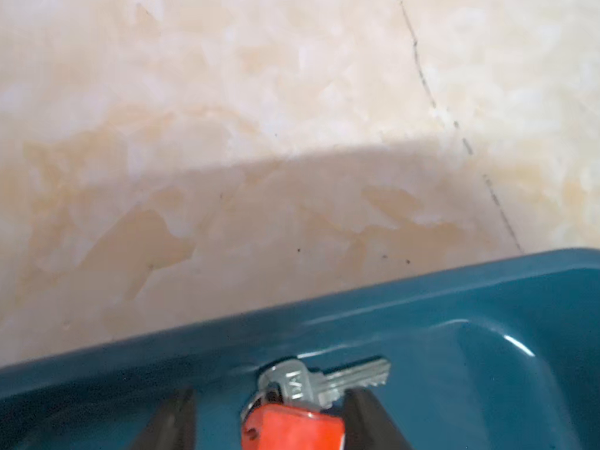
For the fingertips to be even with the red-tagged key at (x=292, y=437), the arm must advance 0.025 m.
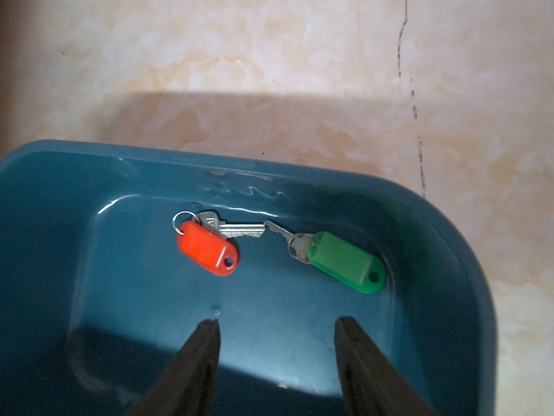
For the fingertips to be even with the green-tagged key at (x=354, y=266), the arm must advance 0.049 m.
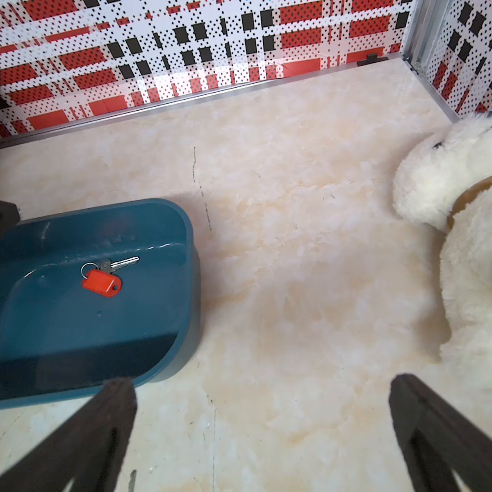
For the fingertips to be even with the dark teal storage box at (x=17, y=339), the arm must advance 0.156 m.
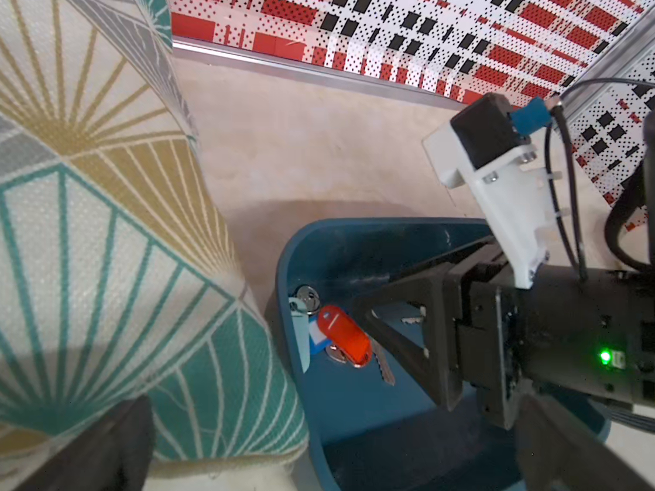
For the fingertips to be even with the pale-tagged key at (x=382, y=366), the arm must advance 0.143 m.
